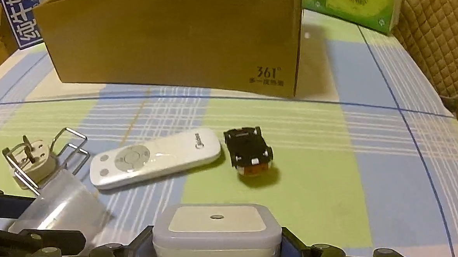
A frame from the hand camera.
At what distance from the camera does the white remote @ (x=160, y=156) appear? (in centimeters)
23.8 cm.
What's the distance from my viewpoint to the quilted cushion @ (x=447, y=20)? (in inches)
18.6 in.
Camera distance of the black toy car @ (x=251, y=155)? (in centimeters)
21.7 cm.
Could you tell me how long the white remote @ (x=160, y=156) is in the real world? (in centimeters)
11.5 cm.
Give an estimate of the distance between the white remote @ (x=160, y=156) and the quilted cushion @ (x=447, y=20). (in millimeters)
735 mm.
